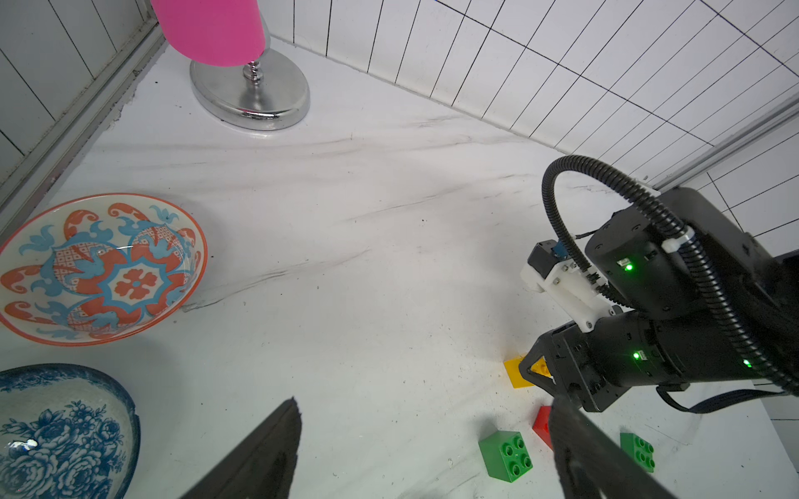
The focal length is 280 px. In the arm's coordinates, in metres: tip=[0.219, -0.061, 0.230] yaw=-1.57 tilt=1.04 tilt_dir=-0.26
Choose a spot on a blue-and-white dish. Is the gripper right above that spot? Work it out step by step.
Blue-and-white dish: at (90, 463)
Going straight down, the gripper lands at: (325, 416)
Offset right in the picture: about -0.160 m
Offset up in the picture: about -0.027 m
Picture right, in the arm's axes = (cos(yaw), sin(yaw)) = (cos(-1.57), sin(-1.57)) = (0.001, -1.000)
Picture up, in the arm's axes = (-sin(yaw), cos(yaw)) = (1.000, 0.001)
Move = offset right * picture right + offset up * picture up = -0.160 * (0.001, -1.000) + (-0.027) * (1.000, 0.001) = (-0.027, 0.160) m
Target = tip + move = (0.219, -0.061) + (-0.027, 0.160) = (0.192, 0.099) m
Distance to move = sqrt((-0.027)^2 + 0.160^2) = 0.162 m
Lined up (within 0.02 m)? 0.162 >= 0.02, so no
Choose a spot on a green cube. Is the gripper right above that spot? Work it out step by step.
Green cube: at (639, 449)
Going straight down, the gripper lands at: (325, 416)
Offset right in the picture: about 0.393 m
Offset up in the picture: about -0.036 m
Picture right, in the arm's axes = (cos(yaw), sin(yaw)) = (cos(-1.57), sin(-1.57)) = (0.001, -1.000)
Picture up, in the arm's axes = (-sin(yaw), cos(yaw)) = (1.000, 0.001)
Move = offset right * picture right + offset up * picture up = 0.393 * (0.001, -1.000) + (-0.036) * (1.000, 0.001) = (-0.036, -0.393) m
Target = tip + move = (0.219, -0.061) + (-0.036, -0.393) = (0.183, -0.454) m
Distance to move = sqrt((-0.036)^2 + (-0.393)^2) = 0.395 m
Lined up (within 0.02 m)? 0.395 >= 0.02, so no
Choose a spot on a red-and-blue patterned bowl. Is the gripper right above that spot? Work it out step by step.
Red-and-blue patterned bowl: at (104, 264)
Going straight down, the gripper lands at: (325, 416)
Offset right in the picture: about -0.206 m
Offset up in the picture: about 0.109 m
Picture right, in the arm's axes = (cos(yaw), sin(yaw)) = (cos(-1.57), sin(-1.57)) = (0.001, -1.000)
Picture up, in the arm's axes = (-sin(yaw), cos(yaw)) = (1.000, 0.001)
Move = offset right * picture right + offset up * picture up = -0.206 * (0.001, -1.000) + 0.109 * (1.000, 0.001) = (0.109, 0.206) m
Target = tip + move = (0.219, -0.061) + (0.109, 0.206) = (0.328, 0.145) m
Distance to move = sqrt(0.109^2 + 0.206^2) = 0.233 m
Lined up (within 0.02 m)? 0.233 >= 0.02, so no
